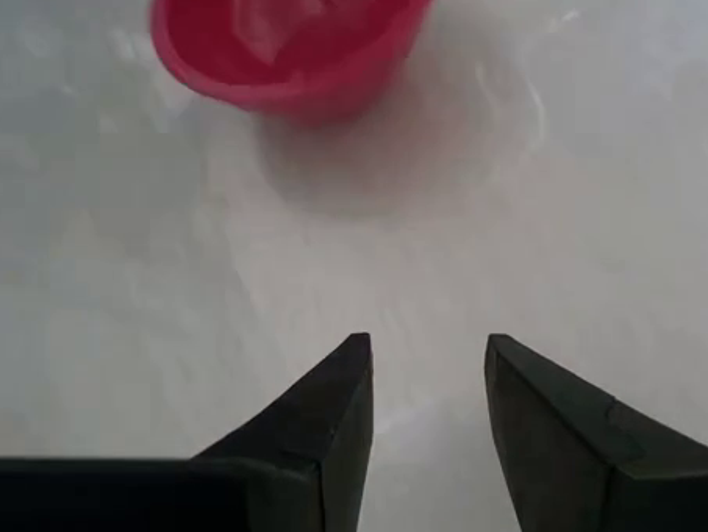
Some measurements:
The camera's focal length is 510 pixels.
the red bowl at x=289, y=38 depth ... 9.6in
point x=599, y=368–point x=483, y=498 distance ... 2.3in
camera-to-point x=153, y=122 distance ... 10.4in
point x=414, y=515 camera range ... 6.7in
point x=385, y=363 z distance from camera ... 7.5in
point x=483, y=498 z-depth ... 6.6in
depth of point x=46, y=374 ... 9.0in
